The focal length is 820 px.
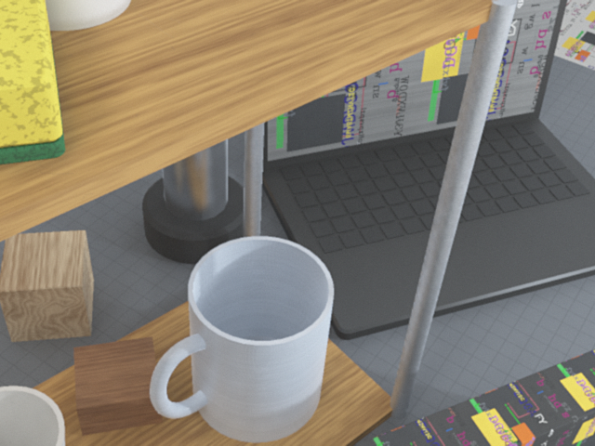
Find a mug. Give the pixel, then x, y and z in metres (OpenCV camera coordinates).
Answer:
(254, 308), at (-0.031, 0.061, 0.582)

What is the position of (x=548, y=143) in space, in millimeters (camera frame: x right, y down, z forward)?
(246, -78, 798)

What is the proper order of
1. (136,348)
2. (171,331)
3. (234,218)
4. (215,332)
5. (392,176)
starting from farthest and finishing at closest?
(392,176), (234,218), (171,331), (136,348), (215,332)

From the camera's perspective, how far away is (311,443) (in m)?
0.546

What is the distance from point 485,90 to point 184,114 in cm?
16.4

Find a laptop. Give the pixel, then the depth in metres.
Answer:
(390,171), 0.751 metres

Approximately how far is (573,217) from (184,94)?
0.518 metres

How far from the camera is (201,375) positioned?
52.2 centimetres

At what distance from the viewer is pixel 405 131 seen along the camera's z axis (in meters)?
0.777

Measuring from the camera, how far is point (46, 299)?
57.6cm

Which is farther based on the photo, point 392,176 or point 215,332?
point 392,176

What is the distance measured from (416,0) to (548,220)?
1.359ft

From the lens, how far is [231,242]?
0.530 metres

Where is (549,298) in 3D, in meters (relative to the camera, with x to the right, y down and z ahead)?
(0.207, 0.062, 0.665)

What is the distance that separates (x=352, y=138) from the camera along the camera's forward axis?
759 millimetres

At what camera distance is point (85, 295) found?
23.10 inches

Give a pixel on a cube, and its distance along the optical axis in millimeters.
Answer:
[46, 285], 570 millimeters

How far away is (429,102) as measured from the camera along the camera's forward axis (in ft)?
2.511

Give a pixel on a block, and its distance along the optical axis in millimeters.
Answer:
(114, 386), 532 millimeters

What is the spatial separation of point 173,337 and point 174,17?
32.5 cm

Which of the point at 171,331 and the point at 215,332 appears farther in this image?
the point at 171,331
